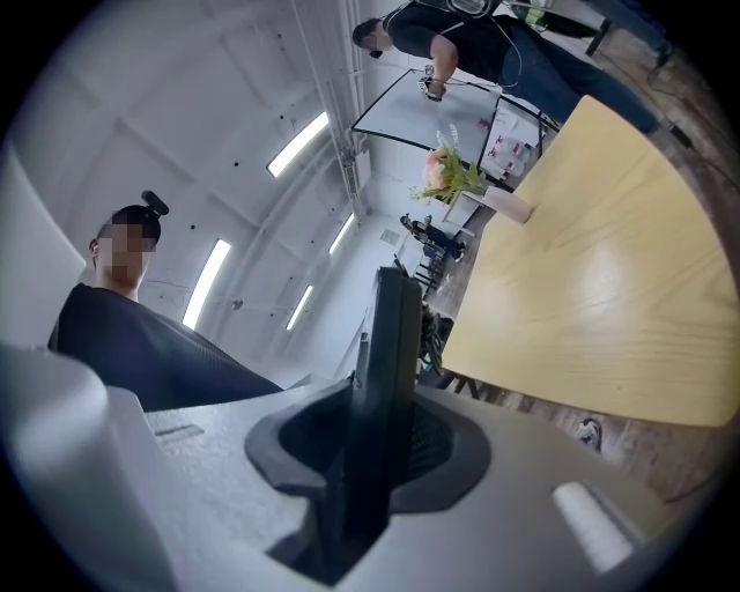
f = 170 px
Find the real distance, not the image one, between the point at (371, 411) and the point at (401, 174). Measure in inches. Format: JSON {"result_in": 188.2}
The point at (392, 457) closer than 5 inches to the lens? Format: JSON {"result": true}
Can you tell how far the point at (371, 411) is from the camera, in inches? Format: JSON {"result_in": 2.8}
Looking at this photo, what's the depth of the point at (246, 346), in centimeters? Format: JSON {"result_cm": 327.3}
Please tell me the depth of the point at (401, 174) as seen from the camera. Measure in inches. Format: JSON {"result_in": 146.1}
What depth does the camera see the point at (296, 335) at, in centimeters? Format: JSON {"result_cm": 449.6}
